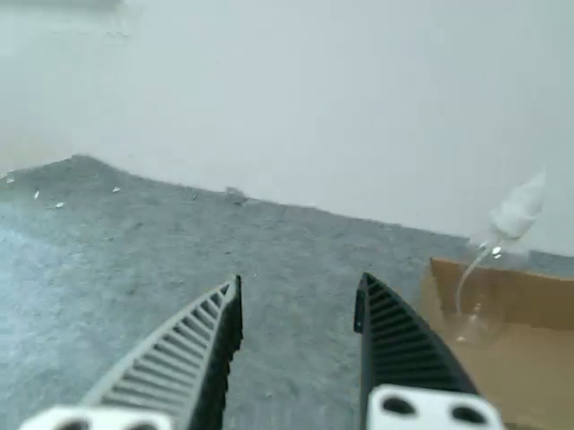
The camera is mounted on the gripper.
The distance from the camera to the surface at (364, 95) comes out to 456 mm.
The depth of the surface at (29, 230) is 444 mm.
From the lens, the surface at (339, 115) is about 473 mm away.
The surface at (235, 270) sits 404 mm from the camera.
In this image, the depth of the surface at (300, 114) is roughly 485 mm.
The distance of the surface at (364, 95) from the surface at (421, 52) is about 72 mm.
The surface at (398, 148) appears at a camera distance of 473 mm.
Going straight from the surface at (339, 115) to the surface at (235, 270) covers 218 mm.
